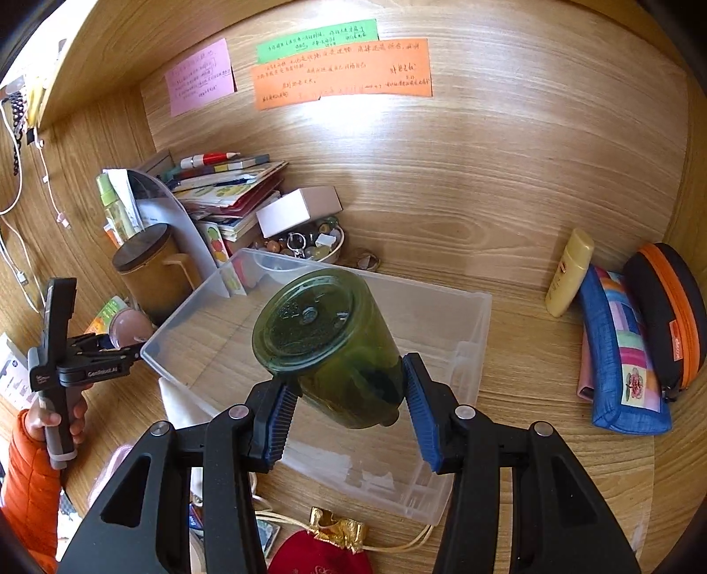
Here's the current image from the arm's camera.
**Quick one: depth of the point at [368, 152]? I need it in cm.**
27.0 cm

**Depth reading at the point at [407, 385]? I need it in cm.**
10.7 cm

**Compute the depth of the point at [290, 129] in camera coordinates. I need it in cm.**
27.9 cm

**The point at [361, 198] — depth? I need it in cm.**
31.2 cm

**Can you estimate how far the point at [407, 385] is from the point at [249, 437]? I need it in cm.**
6.6 cm

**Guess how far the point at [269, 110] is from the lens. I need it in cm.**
26.7 cm

